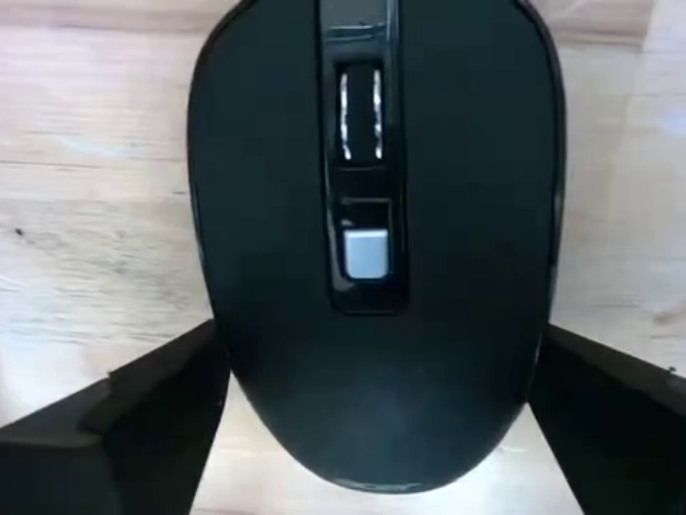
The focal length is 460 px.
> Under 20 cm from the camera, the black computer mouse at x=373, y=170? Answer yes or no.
Yes.
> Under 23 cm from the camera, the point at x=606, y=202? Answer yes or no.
Yes.
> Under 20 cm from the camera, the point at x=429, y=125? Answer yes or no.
Yes.
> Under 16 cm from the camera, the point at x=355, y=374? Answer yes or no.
Yes.
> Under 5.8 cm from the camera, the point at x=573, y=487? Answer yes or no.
No.
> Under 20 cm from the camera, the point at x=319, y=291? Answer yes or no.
Yes.
